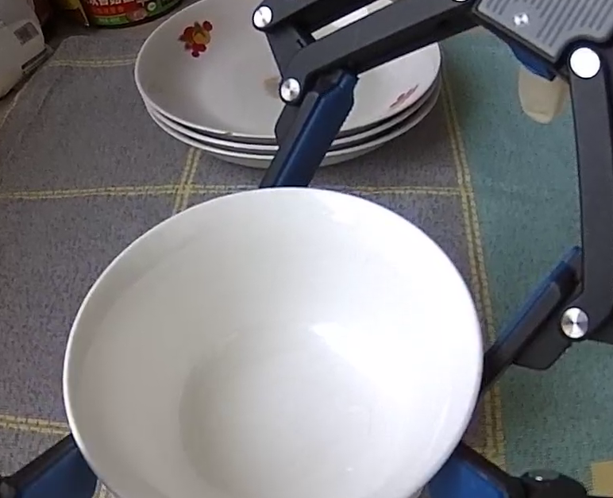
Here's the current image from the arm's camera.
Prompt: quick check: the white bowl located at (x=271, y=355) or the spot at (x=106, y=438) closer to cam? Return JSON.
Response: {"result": "spot at (x=106, y=438)"}

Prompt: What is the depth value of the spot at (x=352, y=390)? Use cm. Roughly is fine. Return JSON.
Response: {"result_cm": 17}

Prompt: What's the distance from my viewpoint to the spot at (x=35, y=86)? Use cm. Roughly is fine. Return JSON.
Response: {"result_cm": 42}

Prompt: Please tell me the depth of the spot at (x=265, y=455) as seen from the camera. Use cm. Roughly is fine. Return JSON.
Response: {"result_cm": 16}

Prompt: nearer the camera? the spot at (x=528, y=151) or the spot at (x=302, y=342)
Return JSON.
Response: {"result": "spot at (x=302, y=342)"}

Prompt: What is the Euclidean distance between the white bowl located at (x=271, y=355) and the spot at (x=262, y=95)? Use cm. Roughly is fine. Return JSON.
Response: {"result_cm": 24}

